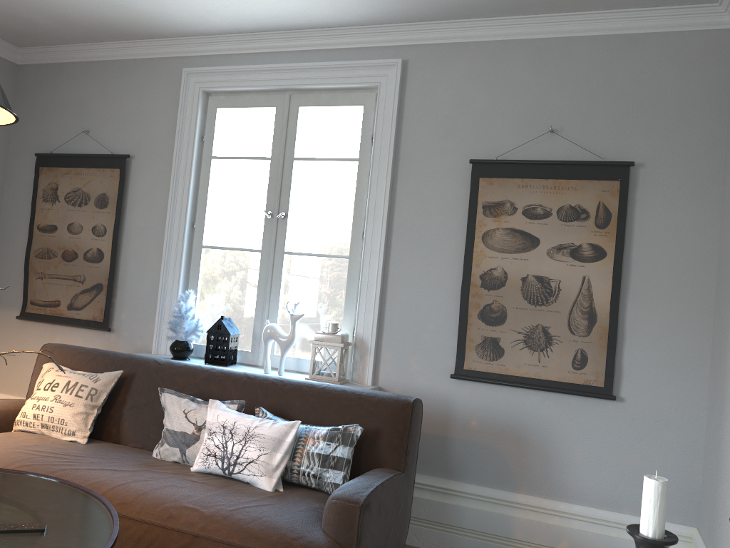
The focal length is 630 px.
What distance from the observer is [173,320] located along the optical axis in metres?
3.73

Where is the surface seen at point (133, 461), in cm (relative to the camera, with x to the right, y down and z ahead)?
(-101, 83, 275)

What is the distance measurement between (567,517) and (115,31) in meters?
3.77

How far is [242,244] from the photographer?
3.81 metres

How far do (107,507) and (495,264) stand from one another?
6.72 feet

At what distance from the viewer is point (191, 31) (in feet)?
12.5

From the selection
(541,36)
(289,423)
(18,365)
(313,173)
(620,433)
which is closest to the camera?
(289,423)

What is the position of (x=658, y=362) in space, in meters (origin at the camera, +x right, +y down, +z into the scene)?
(1.37, 0.43, 2.95)

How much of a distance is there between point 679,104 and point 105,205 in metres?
3.37

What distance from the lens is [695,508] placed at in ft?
9.37

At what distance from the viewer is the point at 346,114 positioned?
3.64 m

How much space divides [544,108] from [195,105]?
2100mm

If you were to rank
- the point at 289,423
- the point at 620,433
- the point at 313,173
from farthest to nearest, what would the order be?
the point at 313,173 > the point at 620,433 > the point at 289,423

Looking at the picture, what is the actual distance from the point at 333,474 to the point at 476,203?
5.00ft

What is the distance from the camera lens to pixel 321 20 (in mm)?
3485

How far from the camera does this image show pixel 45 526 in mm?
1833

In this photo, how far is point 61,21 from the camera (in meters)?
3.86

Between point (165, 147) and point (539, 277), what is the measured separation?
8.01 feet

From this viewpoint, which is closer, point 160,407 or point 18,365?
point 160,407

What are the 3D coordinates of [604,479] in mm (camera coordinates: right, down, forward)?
(1136, 993, 2993)

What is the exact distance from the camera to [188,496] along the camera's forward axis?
93.4 inches

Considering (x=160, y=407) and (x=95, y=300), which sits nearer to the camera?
(x=160, y=407)

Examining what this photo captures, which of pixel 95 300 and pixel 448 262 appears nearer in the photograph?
pixel 448 262
